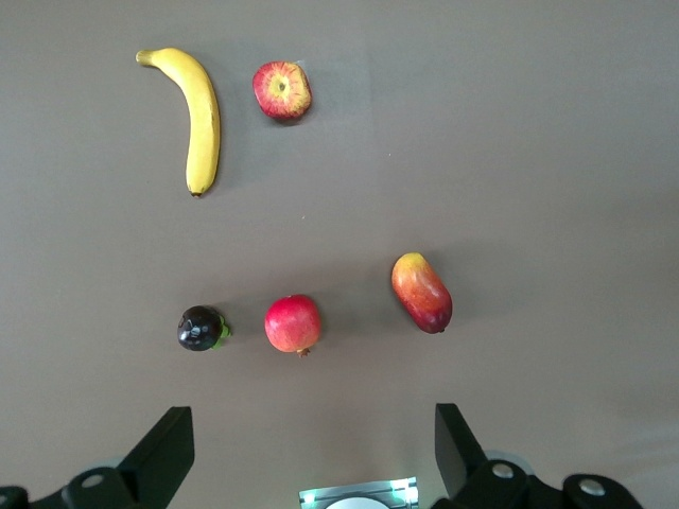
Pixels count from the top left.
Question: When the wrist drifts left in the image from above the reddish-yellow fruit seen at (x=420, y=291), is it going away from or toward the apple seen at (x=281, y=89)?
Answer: Toward.

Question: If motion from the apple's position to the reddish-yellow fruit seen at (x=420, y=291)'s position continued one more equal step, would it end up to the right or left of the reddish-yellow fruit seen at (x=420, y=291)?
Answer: Right.

